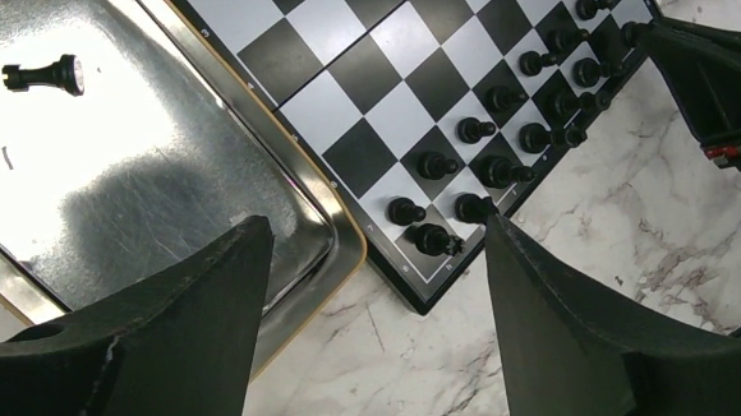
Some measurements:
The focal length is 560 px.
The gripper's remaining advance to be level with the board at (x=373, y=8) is 6.8 inches.
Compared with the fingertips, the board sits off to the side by 0.3 inches to the left.
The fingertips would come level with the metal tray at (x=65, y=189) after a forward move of 2.6 inches.
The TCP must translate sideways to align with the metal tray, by 5.6 inches to the left.
